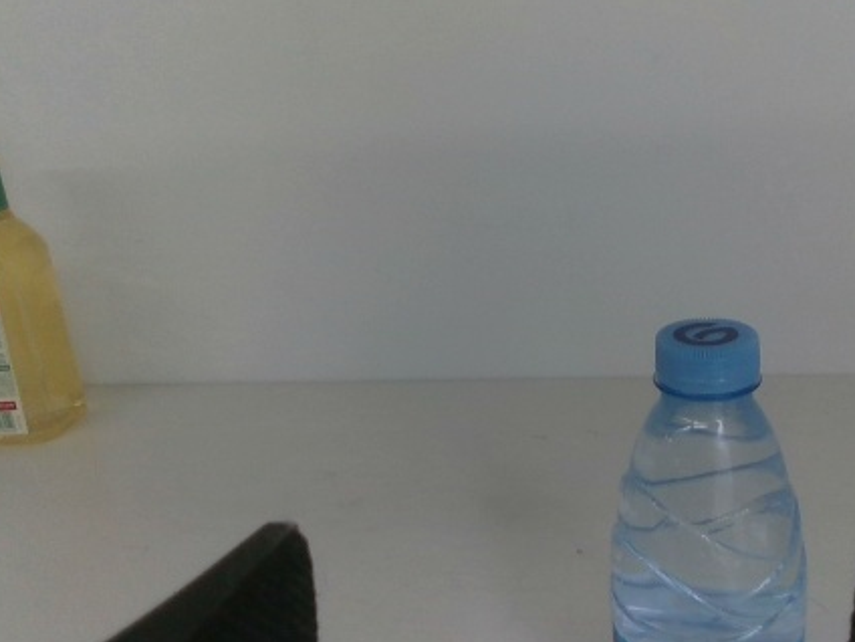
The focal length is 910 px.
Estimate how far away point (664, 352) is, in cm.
27.2
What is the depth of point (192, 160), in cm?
62.9
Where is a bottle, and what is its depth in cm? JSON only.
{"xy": [706, 558], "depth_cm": 27.7}
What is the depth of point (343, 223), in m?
0.638
